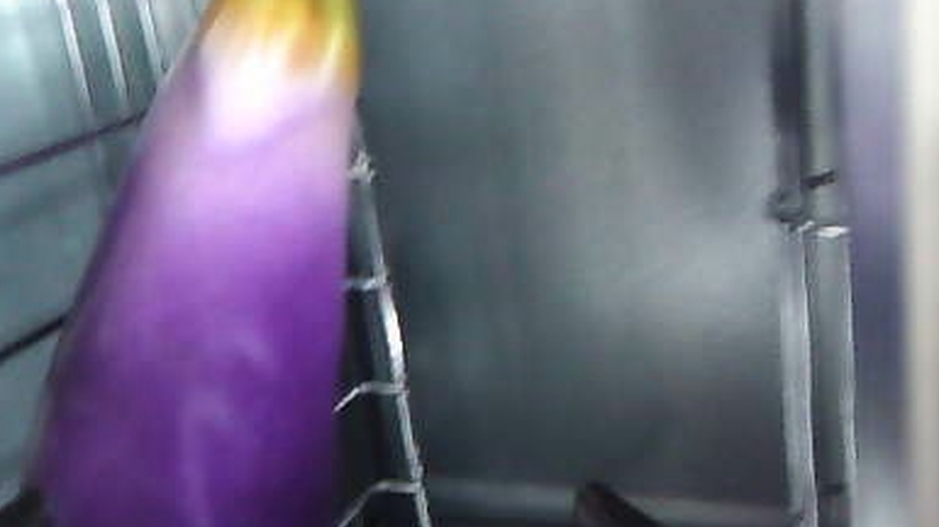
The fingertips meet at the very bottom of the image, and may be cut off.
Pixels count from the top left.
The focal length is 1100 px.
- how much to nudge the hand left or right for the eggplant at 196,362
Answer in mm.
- The left/right displacement of the eggplant at 196,362 relative to the tool tip is 14 mm to the left.
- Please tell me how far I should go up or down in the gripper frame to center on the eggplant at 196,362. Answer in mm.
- To line the gripper up with the eggplant at 196,362 in its own frame, it must move 16 mm up.
